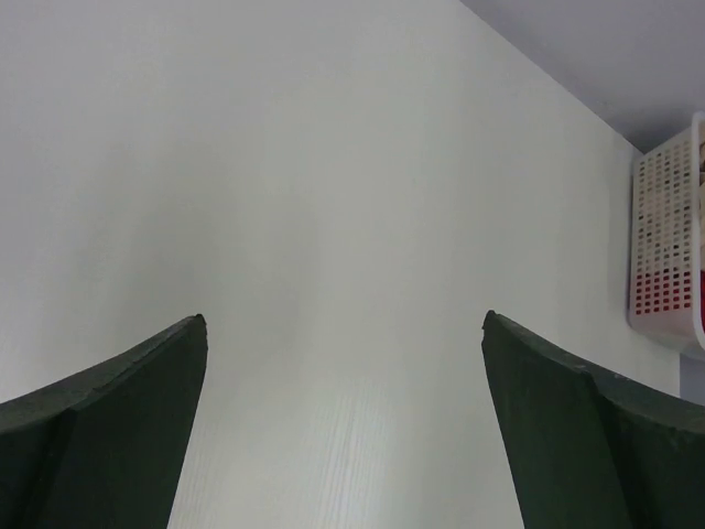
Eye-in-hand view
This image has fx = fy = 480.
Question: Depth check: which is nearer the camera, point x=64, y=144 or point x=586, y=121?
Answer: Point x=64, y=144 is closer to the camera.

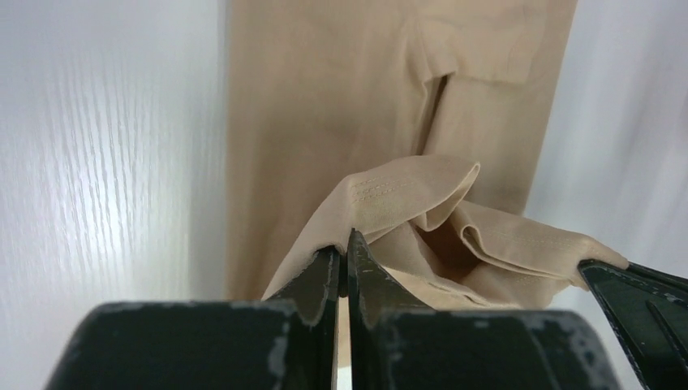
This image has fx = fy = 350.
Question: Depth check: which is nearer the camera, point x=189, y=81 or point x=580, y=184?
Answer: Point x=189, y=81 is closer to the camera.

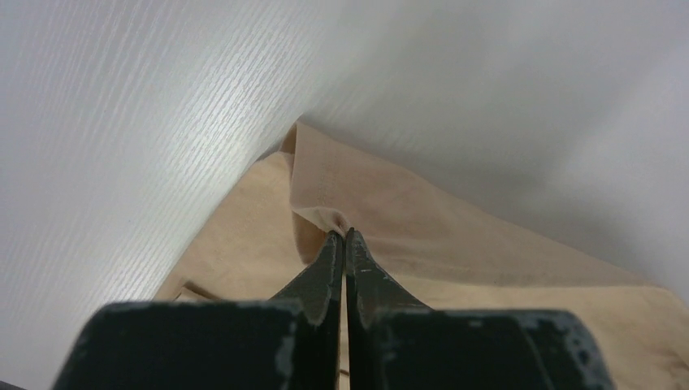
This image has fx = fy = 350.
Question: Depth check: which is nearer the camera, point x=60, y=355 or point x=599, y=136?
Answer: Point x=599, y=136 is closer to the camera.

